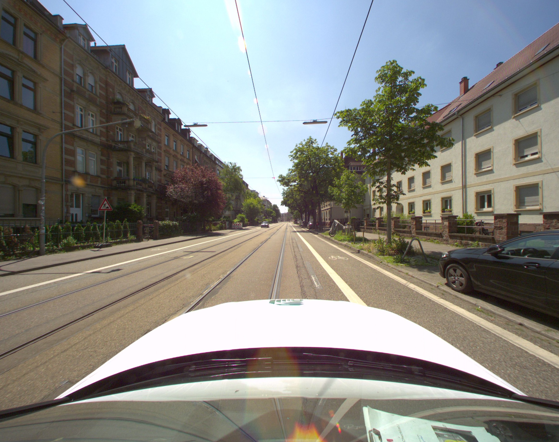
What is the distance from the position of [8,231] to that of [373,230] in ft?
78.7

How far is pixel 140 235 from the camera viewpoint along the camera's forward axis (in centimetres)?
1585

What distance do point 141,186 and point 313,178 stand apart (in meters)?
20.3

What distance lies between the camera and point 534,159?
489 inches

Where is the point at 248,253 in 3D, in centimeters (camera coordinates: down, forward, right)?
(160, 996, -167)

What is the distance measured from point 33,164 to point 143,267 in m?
15.0

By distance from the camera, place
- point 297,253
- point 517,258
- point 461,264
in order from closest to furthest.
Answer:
point 517,258 < point 461,264 < point 297,253

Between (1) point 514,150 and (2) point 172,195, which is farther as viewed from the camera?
(2) point 172,195

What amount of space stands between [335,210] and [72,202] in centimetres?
3636

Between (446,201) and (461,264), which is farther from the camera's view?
(446,201)

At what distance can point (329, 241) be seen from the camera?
16034mm

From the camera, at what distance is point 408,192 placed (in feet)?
83.3

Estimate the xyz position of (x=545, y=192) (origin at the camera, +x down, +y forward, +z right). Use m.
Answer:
(-1.55, 11.90, 14.92)

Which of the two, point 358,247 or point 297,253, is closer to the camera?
point 297,253

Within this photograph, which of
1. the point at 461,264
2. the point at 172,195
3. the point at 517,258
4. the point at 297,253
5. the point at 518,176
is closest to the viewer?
the point at 517,258

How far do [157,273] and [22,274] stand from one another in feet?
14.7

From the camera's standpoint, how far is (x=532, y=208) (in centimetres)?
1245

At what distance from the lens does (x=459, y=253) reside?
4.51m

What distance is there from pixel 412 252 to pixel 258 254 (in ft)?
22.1

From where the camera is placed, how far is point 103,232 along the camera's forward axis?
13439 mm

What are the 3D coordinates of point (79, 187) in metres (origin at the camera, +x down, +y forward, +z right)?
(-2.67, 17.34, -16.91)

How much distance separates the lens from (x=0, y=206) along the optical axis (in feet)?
41.6

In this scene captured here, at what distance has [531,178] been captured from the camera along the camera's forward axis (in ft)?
41.3
